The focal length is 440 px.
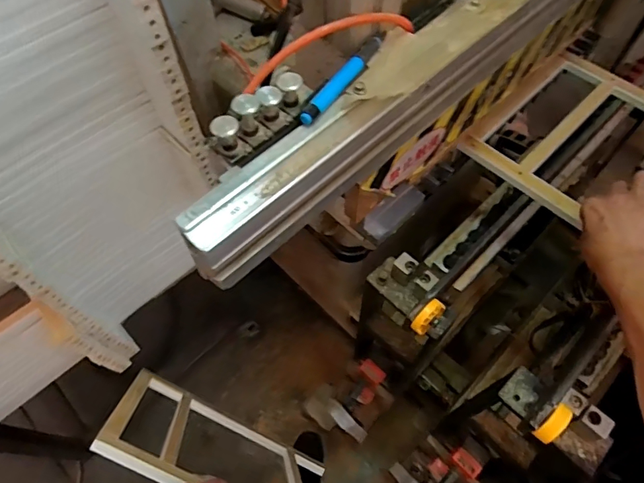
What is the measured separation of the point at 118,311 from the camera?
32.45 inches

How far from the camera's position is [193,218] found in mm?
301

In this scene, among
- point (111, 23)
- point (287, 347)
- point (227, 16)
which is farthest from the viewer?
point (287, 347)

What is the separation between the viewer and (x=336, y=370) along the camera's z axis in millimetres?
1512

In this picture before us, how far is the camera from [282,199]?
0.33 metres

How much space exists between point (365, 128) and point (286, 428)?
4.074 ft

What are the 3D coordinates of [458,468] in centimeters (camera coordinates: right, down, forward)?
(24.7, 41.0, 80.2)

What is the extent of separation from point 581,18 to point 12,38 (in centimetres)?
70.2

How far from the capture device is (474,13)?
403mm

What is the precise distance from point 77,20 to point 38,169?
7.45 inches

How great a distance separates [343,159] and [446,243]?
0.43m

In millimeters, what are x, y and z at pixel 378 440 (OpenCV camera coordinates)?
(176, 622, 1382)

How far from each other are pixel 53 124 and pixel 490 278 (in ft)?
3.01

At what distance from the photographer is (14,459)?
1365mm

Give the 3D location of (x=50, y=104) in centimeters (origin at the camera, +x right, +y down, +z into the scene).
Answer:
(-30.8, -15.5, 50.3)

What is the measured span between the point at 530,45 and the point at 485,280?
0.62 meters

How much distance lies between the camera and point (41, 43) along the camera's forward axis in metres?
0.45

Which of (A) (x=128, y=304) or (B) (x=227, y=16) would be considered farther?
(B) (x=227, y=16)

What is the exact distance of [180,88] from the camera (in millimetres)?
508

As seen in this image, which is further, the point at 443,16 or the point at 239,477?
the point at 239,477

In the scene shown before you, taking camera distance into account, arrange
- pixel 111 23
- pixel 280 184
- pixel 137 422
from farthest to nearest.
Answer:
pixel 137 422 → pixel 111 23 → pixel 280 184

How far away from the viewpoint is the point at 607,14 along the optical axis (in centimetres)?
67.1

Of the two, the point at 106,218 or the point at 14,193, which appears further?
the point at 106,218
